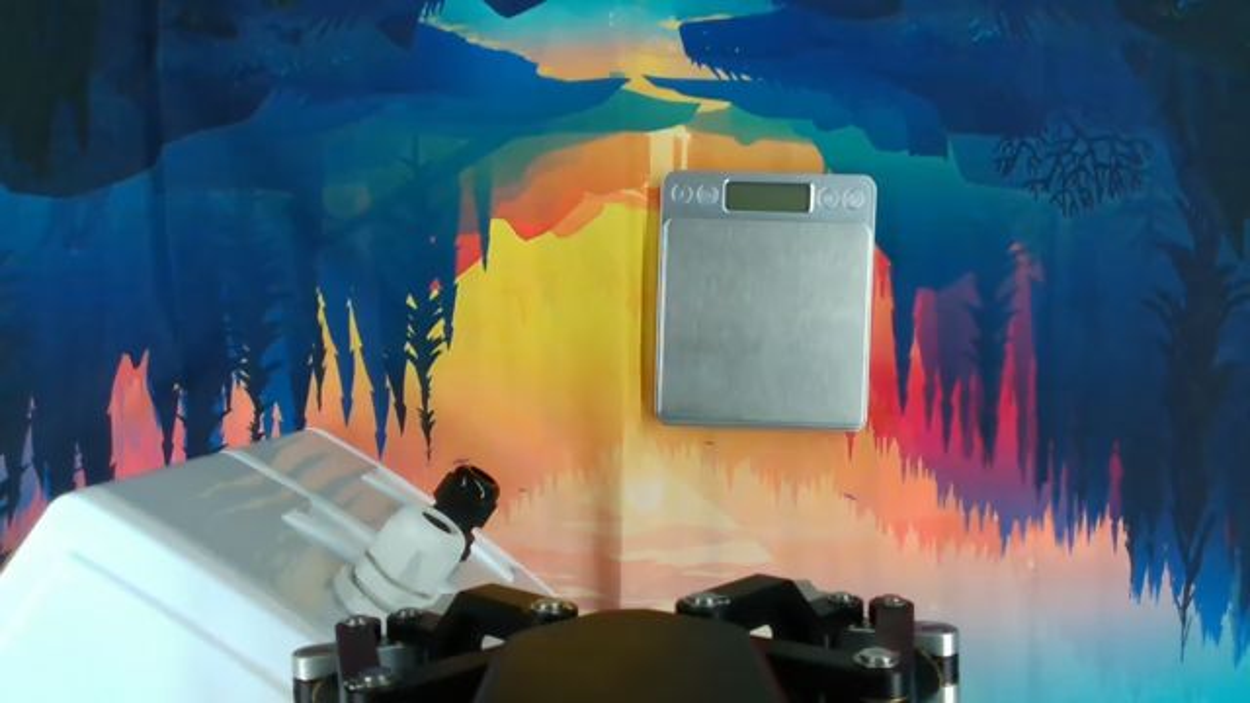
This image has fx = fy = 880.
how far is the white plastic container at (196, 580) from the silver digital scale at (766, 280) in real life ~29.2 cm
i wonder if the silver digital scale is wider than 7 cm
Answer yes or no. yes
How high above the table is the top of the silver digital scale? ~1.6 cm
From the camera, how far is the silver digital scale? ~44.5 cm
